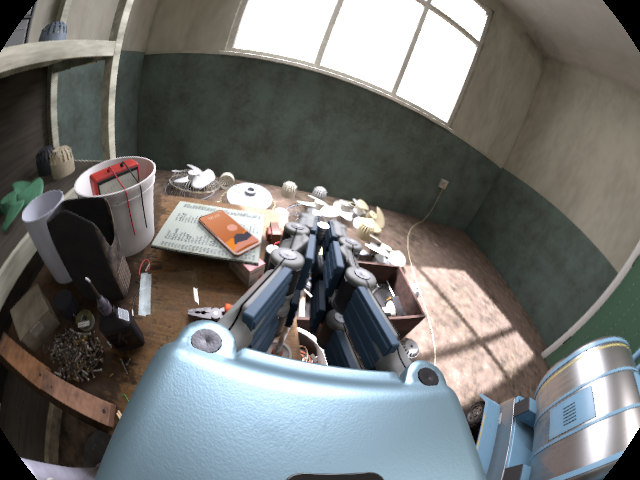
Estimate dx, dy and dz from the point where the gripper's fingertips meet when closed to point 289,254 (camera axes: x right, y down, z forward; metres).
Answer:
(-0.009, -0.007, -0.054)

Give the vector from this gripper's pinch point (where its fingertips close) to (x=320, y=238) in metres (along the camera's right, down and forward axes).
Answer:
(0.005, -0.014, -0.001)

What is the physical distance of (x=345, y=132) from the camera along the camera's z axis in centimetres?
144.9

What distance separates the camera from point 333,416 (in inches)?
1.41

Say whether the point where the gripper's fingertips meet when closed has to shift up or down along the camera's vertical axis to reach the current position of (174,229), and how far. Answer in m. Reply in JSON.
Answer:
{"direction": "up", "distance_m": 0.037}

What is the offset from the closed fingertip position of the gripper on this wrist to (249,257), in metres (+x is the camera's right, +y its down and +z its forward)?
(-0.147, 0.025, 0.314)

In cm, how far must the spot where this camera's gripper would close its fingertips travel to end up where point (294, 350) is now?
31.7

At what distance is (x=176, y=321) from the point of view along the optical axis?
34.8 cm

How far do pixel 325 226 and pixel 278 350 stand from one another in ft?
0.622

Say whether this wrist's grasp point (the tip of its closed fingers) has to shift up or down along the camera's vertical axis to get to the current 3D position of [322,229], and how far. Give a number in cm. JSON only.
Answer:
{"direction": "up", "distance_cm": 1.9}

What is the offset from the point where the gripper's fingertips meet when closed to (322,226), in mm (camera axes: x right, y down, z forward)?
(6, -21, -5)

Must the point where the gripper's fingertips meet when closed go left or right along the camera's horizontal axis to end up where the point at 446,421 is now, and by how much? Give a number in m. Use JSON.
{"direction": "right", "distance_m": 0.036}

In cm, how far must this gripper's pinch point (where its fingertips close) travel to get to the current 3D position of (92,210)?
43.3

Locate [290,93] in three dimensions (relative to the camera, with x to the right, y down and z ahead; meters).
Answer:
(-0.190, -0.945, 1.221)

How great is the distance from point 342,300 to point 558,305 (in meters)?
2.295

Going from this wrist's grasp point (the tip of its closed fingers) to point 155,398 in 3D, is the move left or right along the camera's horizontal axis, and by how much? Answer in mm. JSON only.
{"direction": "left", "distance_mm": 26}

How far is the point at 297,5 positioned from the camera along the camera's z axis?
0.863 meters

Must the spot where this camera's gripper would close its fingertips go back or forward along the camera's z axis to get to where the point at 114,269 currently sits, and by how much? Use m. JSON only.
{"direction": "forward", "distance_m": 0.133}

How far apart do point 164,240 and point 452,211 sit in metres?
2.431

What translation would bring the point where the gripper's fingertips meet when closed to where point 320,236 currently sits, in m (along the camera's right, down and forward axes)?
(0.005, -0.015, -0.002)
